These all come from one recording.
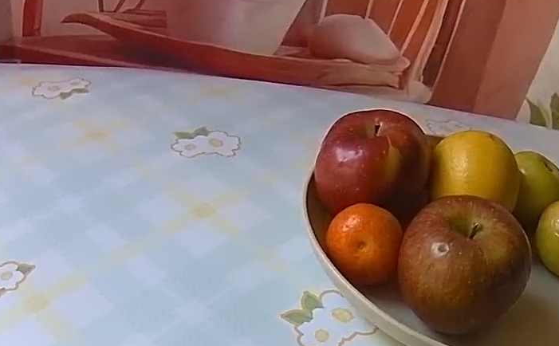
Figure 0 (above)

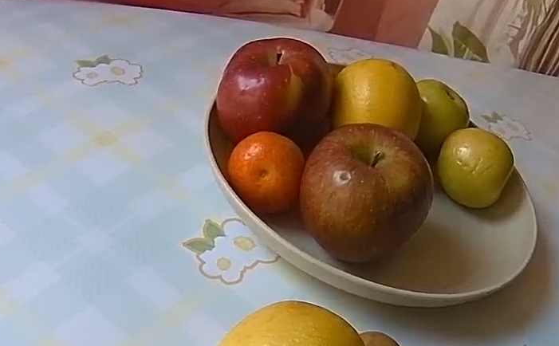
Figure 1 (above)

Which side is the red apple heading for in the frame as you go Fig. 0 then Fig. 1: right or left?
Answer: Left
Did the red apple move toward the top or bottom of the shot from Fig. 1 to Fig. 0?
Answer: Bottom
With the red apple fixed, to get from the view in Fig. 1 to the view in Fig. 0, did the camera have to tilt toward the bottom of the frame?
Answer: No
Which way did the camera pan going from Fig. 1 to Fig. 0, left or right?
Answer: Left
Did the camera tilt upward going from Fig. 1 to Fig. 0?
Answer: Yes
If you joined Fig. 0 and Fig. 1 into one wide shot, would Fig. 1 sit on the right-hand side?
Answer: Yes
